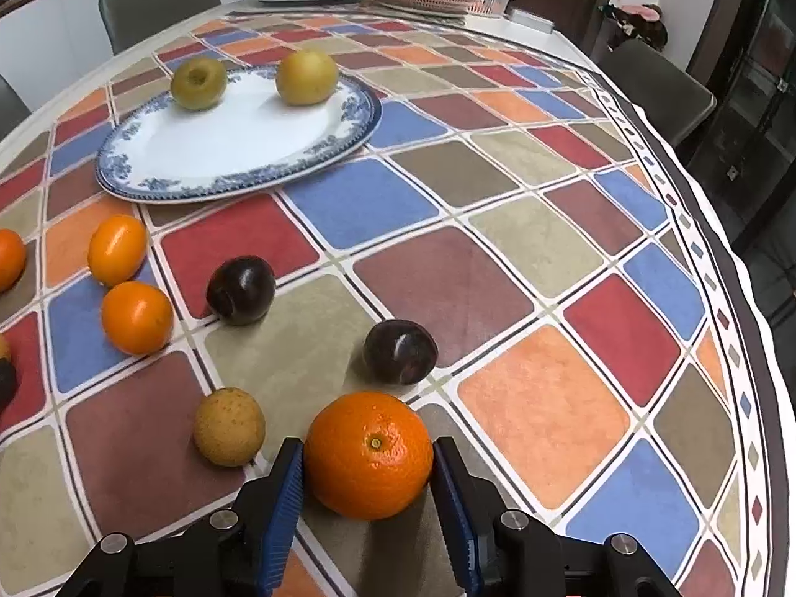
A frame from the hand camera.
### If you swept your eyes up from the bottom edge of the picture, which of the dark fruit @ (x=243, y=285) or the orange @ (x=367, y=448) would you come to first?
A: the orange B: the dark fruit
A: the orange

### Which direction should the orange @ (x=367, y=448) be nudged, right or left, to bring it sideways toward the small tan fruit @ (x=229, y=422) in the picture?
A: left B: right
A: left

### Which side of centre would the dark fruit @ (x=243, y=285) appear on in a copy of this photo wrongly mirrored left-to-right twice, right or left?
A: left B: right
A: left

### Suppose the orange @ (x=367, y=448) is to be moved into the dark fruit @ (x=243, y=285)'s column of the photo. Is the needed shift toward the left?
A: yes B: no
A: yes

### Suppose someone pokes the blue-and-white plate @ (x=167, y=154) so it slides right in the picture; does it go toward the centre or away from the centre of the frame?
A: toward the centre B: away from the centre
A: toward the centre

